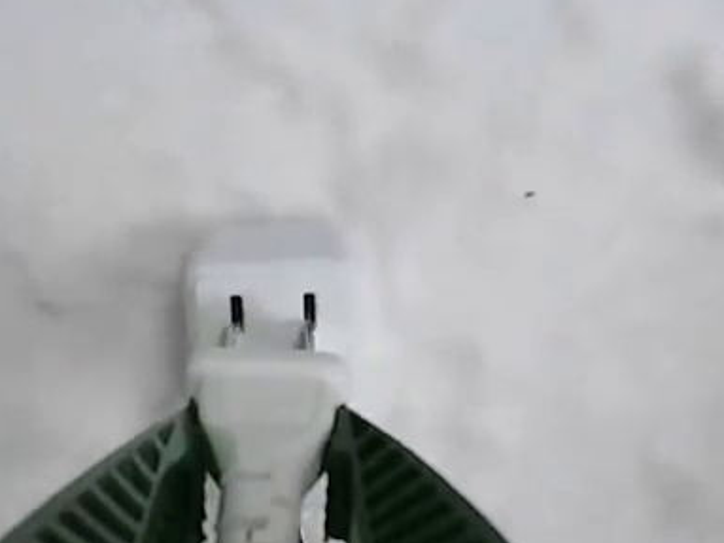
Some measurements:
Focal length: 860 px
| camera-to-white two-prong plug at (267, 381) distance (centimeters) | 12 |
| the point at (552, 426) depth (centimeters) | 17 |
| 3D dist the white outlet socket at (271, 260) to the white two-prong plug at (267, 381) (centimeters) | 3 |
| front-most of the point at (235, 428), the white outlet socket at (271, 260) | point at (235, 428) |
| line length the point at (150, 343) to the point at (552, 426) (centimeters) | 8 |
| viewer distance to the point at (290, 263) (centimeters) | 15 |
